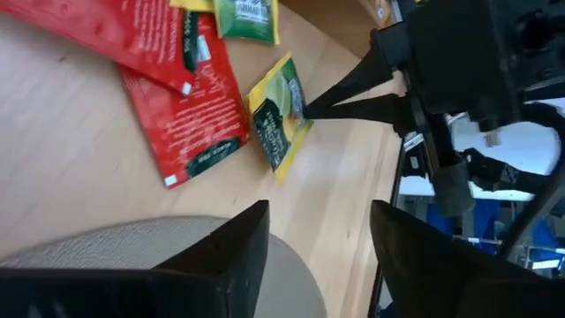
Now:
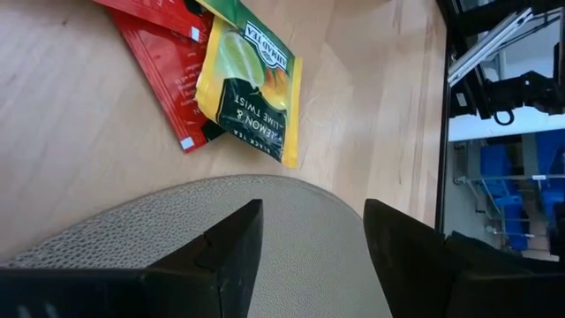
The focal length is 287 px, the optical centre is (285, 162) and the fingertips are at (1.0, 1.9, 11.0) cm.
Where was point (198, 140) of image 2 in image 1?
[181, 178]
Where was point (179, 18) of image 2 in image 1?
[175, 74]
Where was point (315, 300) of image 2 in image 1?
out of view
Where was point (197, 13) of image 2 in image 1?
[192, 71]
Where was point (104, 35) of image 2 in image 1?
[102, 76]
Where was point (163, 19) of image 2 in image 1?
[161, 74]
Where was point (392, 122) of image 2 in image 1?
[351, 175]
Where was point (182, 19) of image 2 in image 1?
[177, 75]
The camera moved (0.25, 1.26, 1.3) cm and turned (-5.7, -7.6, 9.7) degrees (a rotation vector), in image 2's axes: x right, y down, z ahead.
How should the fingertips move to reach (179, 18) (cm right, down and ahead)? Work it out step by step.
In image 1: (175, 74)
Lens distortion: small
Corrected for the turn = (175, 74) rotated by (5.7, 7.6, -9.7) degrees = (199, 63)
Parallax in y = 63 - 18 = 45 px
Pixels from centre = 63 - 162 = -99 px
Depth = (focal length * move down - pixels from centre * move ahead) / parallax = (287 * 1.26 - (-99) * 1.3) / 45 = (361.62 - (-128.7)) / 45 = 490.32 / 45 = 10.9 cm
Right of the camera = (x - centre x) * depth / focal length = (179 - 285) * 10.9 / 287 = -4.0 cm
Down from the camera = (y - centre y) * depth / focal length = (18 - 162) * 10.9 / 287 = -5.5 cm
From the fingertips = (right, down, depth) - fingertips = (-4.0, -5.5, 10.9) - (1.0, 1.9, 11.0) = (-5.0, -7.4, -0.1) cm
Between the fingers? no
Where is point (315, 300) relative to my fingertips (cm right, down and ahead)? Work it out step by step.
In image 1: out of view, so can't triangulate
Estimated depth: about 18.1 cm
Right of the camera = (x - centre x) * depth / focal length = (315 - 285) * 18.1 / 287 = 1.9 cm
Down from the camera = (y - centre y) * depth / focal length = (300 - 162) * 18.1 / 287 = 8.7 cm
From the fingertips = (right, down, depth) - fingertips = (1.9, 8.7, 18.1) - (1.0, 1.9, 11.0) = (0.9, 6.8, 7.1) cm
Between the fingers? no
